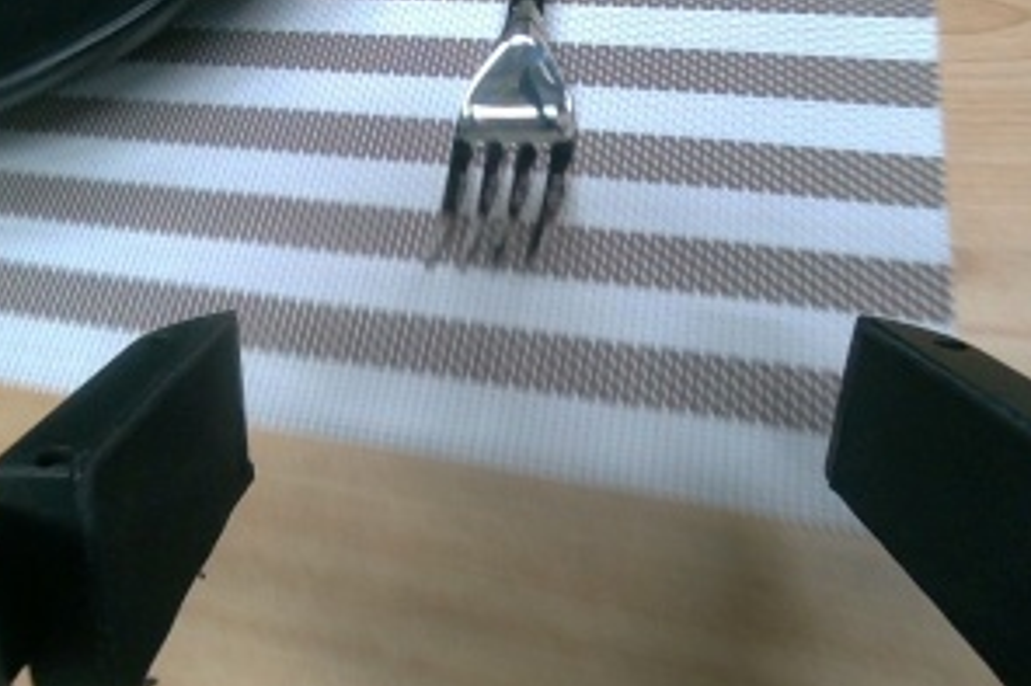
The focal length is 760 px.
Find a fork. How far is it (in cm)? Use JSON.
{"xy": [517, 120], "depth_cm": 15.5}
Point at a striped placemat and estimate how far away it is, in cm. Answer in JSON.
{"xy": [214, 179], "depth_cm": 16.5}
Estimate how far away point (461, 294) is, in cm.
14.4
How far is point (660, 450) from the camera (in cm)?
12.7
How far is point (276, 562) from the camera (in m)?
0.129
